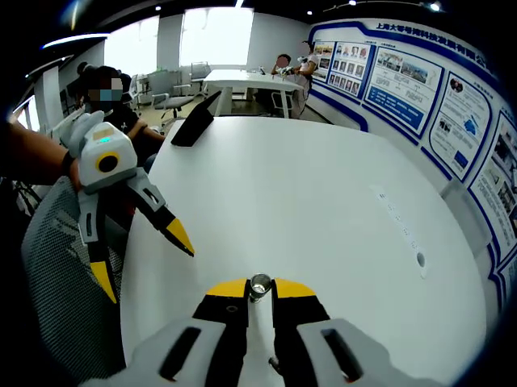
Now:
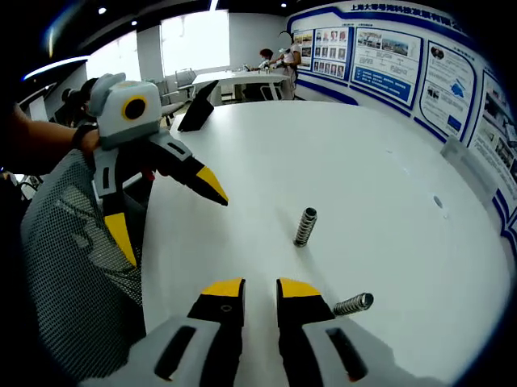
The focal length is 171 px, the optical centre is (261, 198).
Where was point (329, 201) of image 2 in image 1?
[298, 256]
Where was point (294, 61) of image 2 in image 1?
[309, 72]
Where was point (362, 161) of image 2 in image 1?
[349, 208]
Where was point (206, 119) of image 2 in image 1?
[201, 134]
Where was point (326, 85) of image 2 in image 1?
[339, 99]
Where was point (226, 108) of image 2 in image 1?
[226, 120]
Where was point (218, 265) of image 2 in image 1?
[183, 302]
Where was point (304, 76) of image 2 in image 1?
[319, 87]
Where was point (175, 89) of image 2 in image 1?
[188, 81]
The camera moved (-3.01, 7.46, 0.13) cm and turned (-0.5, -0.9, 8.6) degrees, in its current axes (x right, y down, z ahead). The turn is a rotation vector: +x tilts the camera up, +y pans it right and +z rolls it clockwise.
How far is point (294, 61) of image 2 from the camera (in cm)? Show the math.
In image 1: (309, 72)
Lens distortion: too large to triangulate
Estimated depth ≈ 175.5 cm
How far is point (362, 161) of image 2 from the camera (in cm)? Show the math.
In image 1: (349, 208)
Lens distortion: too large to triangulate
Estimated depth ≈ 33.7 cm
